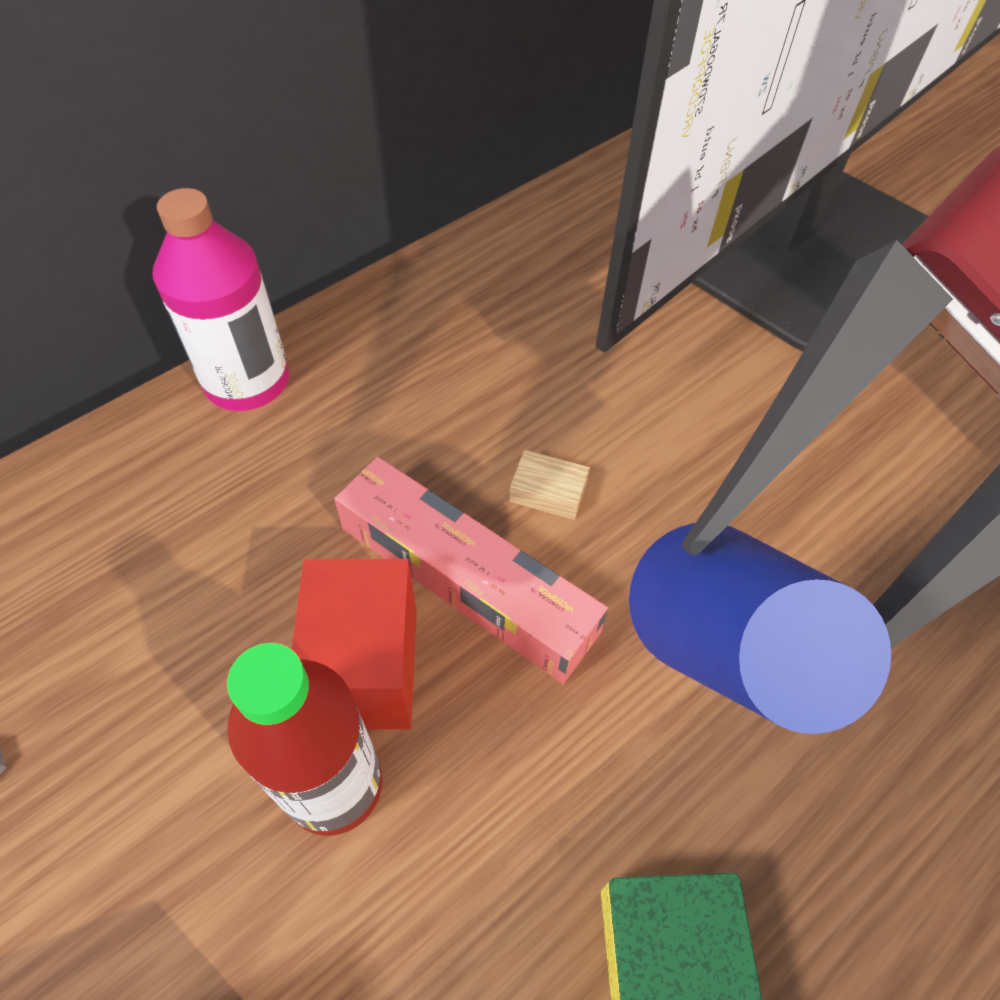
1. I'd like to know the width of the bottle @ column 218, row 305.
6.5 centimetres
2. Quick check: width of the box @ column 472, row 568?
5.4 centimetres
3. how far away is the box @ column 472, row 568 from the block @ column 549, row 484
9.6 centimetres
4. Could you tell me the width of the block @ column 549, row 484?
4.8 centimetres
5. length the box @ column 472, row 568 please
18.9 centimetres
